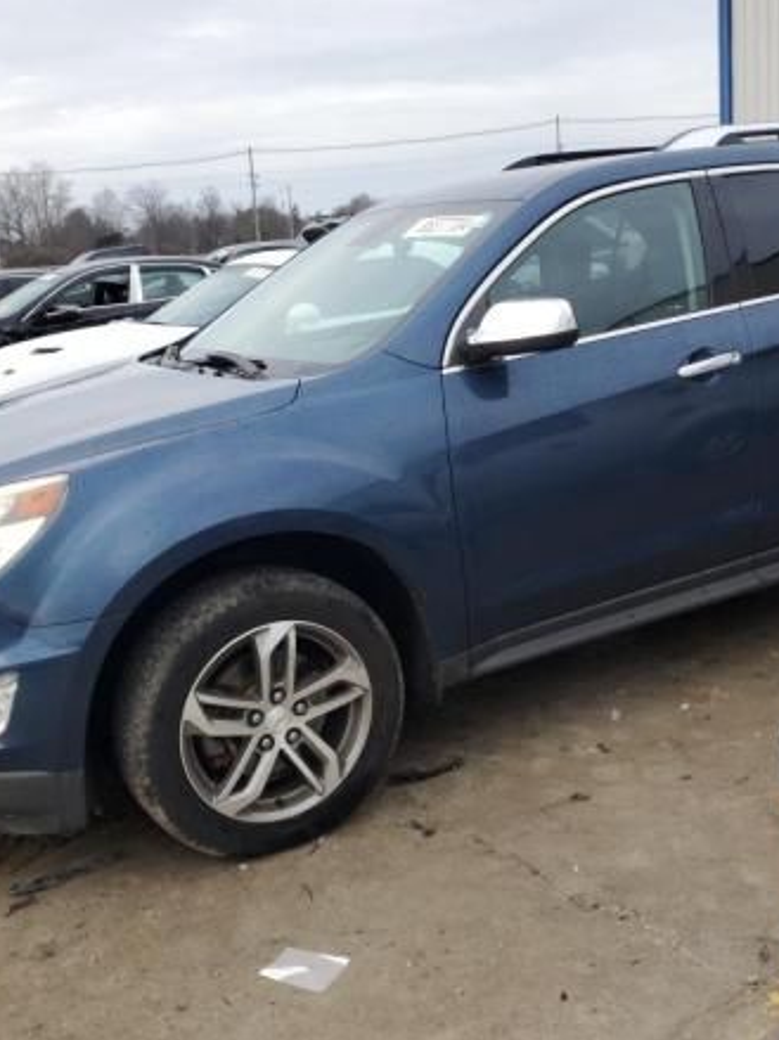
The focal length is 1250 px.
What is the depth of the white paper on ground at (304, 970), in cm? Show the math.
Endpoints: (265, 965), (341, 976)
Physical size ≈ 17.9 cm
Size in pixels = √((341 - 265)² + (976 - 965)²) = 77 px
Depth = focal length · physical size / size in pixels = 1250 · 17.9 / 77 = 290.6 cm
